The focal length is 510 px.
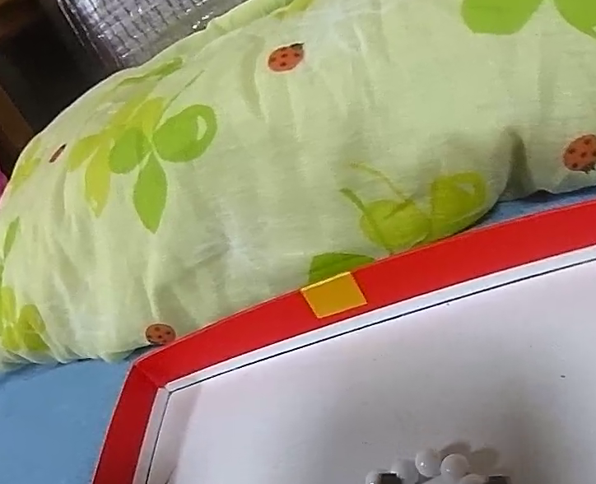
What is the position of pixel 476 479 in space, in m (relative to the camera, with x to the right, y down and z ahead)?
(0.054, 0.074, 0.138)

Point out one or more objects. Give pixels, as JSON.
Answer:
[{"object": "white bead bracelet", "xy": [429, 464]}]

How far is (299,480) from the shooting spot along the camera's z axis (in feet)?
0.595

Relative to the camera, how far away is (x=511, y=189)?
0.220m

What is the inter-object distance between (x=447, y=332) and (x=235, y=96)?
0.155m

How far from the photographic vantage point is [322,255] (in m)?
0.257

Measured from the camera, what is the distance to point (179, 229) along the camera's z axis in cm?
27.7

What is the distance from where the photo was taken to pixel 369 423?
18.2 centimetres

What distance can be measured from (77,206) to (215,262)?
116mm

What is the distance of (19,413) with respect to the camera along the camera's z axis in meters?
0.413

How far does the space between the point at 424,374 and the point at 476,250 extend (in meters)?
0.054

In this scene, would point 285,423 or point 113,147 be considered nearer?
point 285,423

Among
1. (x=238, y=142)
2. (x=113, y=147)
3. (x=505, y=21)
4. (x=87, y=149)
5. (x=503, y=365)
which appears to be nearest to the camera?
(x=503, y=365)

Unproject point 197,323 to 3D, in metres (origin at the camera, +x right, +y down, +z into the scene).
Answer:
(-0.061, 0.047, 0.301)

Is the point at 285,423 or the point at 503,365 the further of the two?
the point at 285,423

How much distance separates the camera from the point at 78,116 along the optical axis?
0.454m

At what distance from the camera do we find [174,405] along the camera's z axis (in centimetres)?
26.2

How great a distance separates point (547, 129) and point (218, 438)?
202 mm
